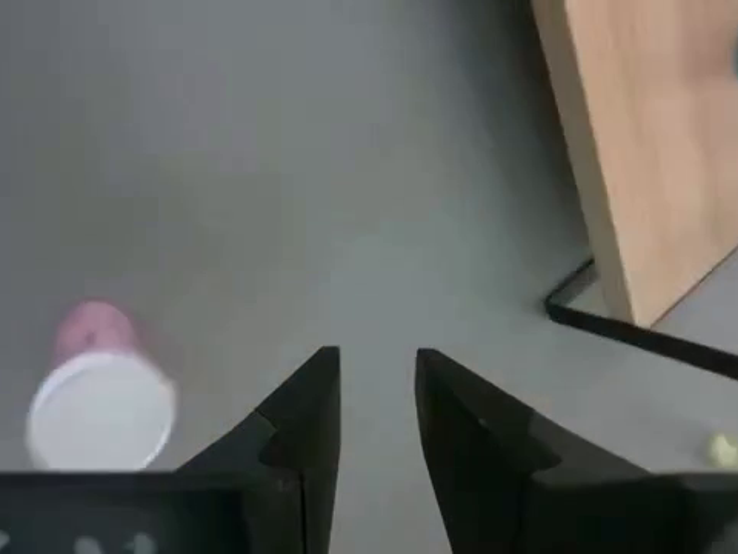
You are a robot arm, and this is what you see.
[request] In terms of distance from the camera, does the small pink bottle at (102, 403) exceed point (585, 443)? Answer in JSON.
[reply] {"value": true}
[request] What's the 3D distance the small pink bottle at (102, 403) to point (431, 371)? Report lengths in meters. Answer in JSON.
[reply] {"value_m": 0.063}
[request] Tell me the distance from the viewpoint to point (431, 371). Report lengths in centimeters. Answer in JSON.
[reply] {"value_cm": 9.3}
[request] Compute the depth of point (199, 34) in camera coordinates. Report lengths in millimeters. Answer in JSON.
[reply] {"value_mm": 125}
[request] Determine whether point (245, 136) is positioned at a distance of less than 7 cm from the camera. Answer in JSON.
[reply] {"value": false}
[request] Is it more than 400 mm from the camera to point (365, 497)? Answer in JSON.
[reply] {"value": false}
